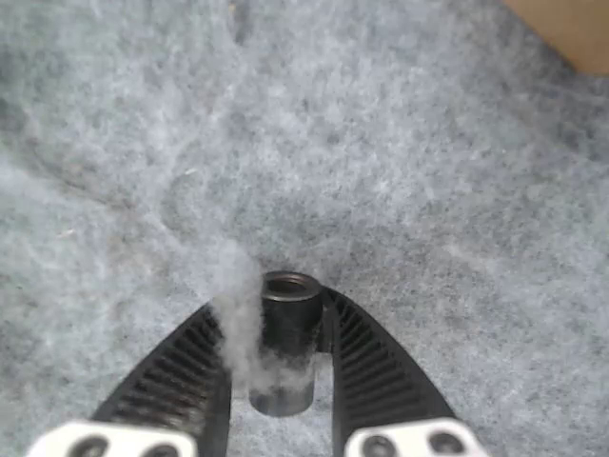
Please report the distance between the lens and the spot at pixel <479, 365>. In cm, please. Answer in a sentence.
The camera sees the spot at pixel <479, 365> at a depth of 13.1 cm.
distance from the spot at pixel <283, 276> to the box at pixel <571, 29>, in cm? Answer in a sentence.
The distance separating the spot at pixel <283, 276> and the box at pixel <571, 29> is roughly 9.1 cm.
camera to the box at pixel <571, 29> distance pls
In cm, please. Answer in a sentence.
The depth of the box at pixel <571, 29> is 9.7 cm.
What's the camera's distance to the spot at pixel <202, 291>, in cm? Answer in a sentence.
The camera sees the spot at pixel <202, 291> at a depth of 12.3 cm.
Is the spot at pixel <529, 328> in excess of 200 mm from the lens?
No
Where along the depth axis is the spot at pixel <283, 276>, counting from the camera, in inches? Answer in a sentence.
Measured from the camera, the spot at pixel <283, 276> is 4.6 in away.
